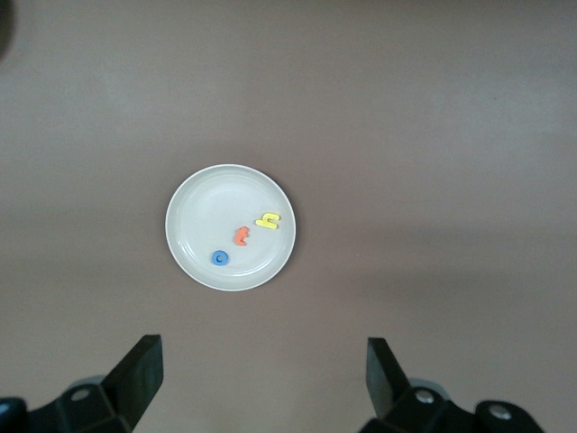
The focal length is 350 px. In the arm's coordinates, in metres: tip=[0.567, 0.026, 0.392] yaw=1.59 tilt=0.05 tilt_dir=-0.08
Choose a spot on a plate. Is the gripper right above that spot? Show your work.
Plate: at (231, 225)
Where the gripper would land: (282, 216)
Gap right in the image ≈ -0.081 m
Gap up in the image ≈ -0.014 m
Image right, in the arm's axes = (cos(yaw), sin(yaw)) = (cos(1.59), sin(1.59)) = (-0.019, 1.000)
Image up, in the arm's axes = (-sin(yaw), cos(yaw)) = (-1.000, -0.019)
Move = gap right × image right + gap up × image up = -0.081 × (-0.019, 1.000) + (-0.014) × (-1.000, -0.019) = (0.016, -0.081) m
Goal = tip + move = (0.567, 0.026) + (0.016, -0.081) = (0.583, -0.055) m
Length of the move = √(0.016² + (-0.081)²) = 0.083 m
Lined up (within 0.02 m)? 0.083 ≥ 0.02, so no
